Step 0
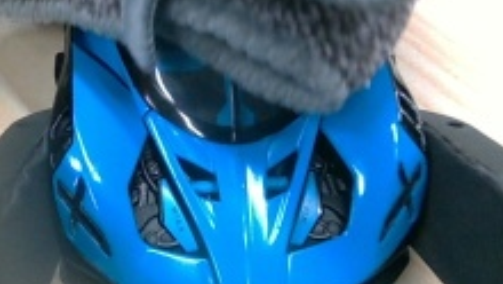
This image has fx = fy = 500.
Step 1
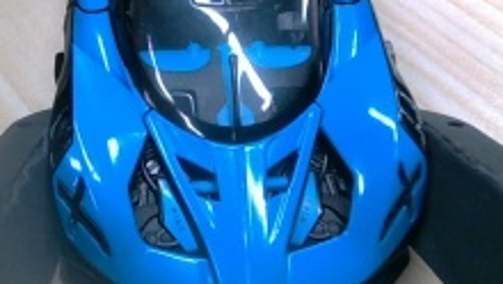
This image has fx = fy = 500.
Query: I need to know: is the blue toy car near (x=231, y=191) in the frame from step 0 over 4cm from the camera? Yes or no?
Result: Yes
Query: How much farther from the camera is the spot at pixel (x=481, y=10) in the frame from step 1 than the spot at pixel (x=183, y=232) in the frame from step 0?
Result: 6.8cm
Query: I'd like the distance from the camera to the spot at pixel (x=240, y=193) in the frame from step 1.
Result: 7.4cm
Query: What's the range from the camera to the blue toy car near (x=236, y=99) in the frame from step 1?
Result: 7.9cm
